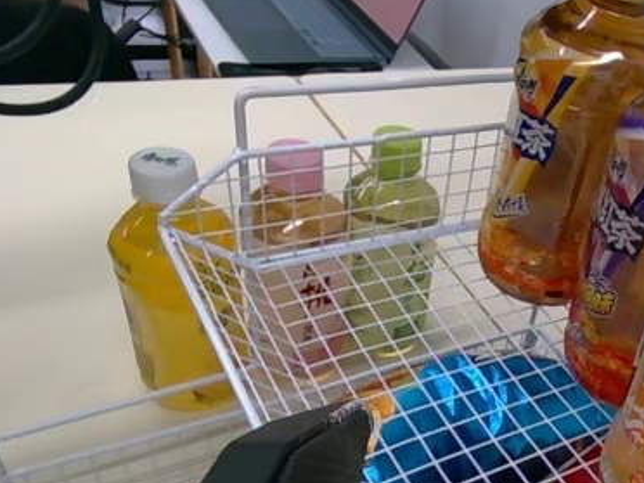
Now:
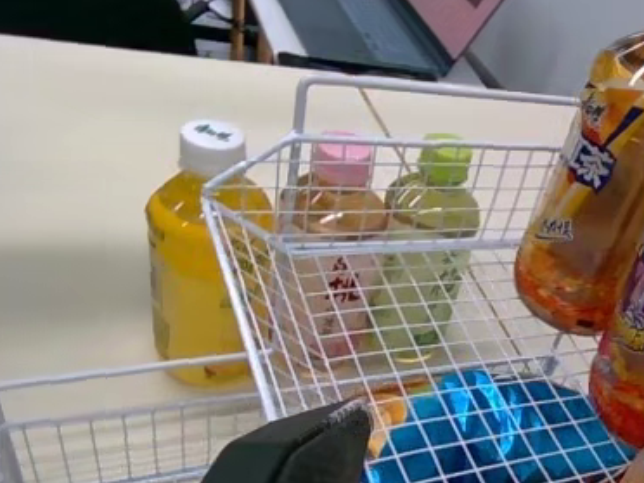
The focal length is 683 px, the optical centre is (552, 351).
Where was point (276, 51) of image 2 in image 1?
[216, 62]
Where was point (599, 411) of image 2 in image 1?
[578, 376]
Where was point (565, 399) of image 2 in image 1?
[544, 369]
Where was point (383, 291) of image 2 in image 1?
[355, 291]
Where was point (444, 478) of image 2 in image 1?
[436, 463]
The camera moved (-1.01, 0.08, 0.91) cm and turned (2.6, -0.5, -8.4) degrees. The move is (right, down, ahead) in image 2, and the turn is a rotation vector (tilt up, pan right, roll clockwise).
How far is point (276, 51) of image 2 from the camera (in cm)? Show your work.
Same point in image 1: (216, 62)
Lens distortion: small
Corrected for the turn = (216, 62) rotated by (-2.6, 0.5, 8.4) degrees = (272, 55)
Parallax in x = 272 - 276 = -4 px, too small to triangulate
Estimated depth ~ 106.8 cm
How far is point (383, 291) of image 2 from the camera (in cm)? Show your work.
Same point in image 1: (355, 291)
Lens distortion: small
Corrected for the turn = (355, 291) rotated by (-2.6, 0.5, 8.4) degrees = (371, 295)
Parallax in x = 371 - 383 = -12 px
Pixels from centre = 371 - 552 = -181 px
Depth = (focal length * move right - pixels from centre * move ahead) / parallax = (683 * (-1.01) - (-181) * 0.91) / (-12) = (-689.83 - (-164.71)) / (-12) = -525.12 / (-12) = 43.8 cm
